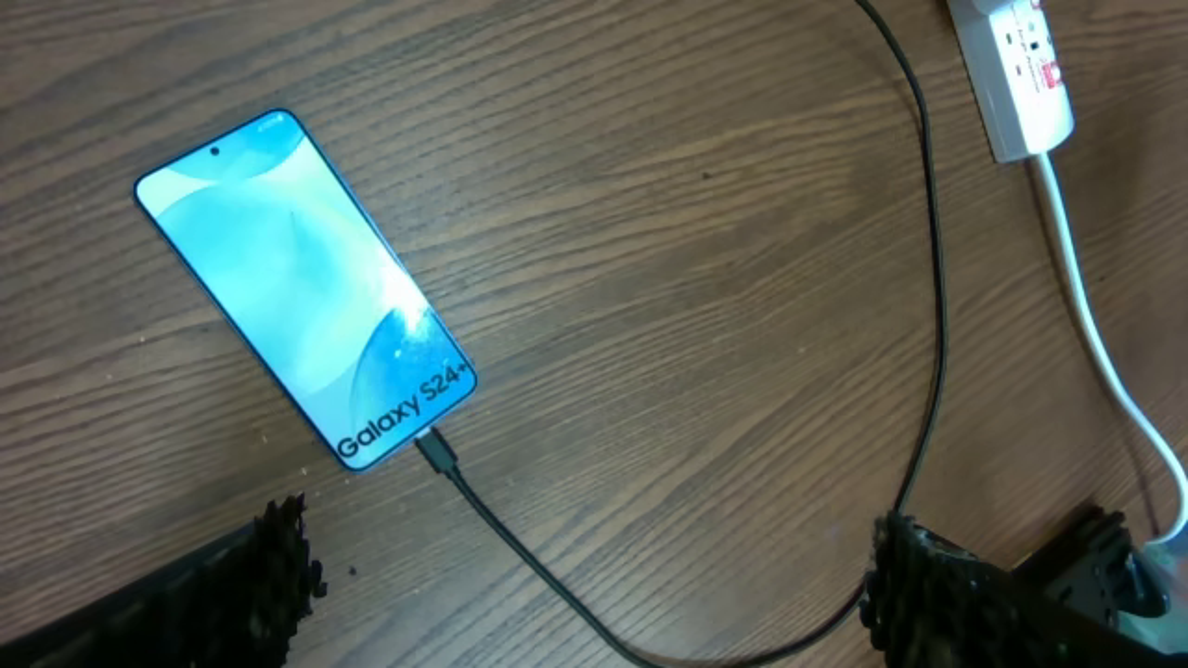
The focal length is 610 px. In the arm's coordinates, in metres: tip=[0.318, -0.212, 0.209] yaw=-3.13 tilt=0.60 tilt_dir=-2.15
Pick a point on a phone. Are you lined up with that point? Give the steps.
Phone: at (249, 203)
Going straight down, the gripper lands at: (437, 416)
Gap right in the picture ≈ -0.083 m
Gap up in the picture ≈ 0.095 m
Picture right, in the arm's axes = (cos(yaw), sin(yaw)) = (cos(-3.13), sin(-3.13)) = (-1.000, -0.012)
Picture up, in the arm's axes = (-sin(yaw), cos(yaw)) = (0.012, -1.000)
Move = gap right * picture right + gap up * picture up = -0.083 * (-1.000, -0.012) + 0.095 * (0.012, -1.000) = (0.084, -0.094) m
Goal = tip + move = (0.318, -0.212) + (0.084, -0.094) = (0.402, -0.306) m
Length of the move = sqrt(0.084^2 + (-0.094)^2) = 0.126 m
Lined up (within 0.02 m)? 0.126 >= 0.02, so no
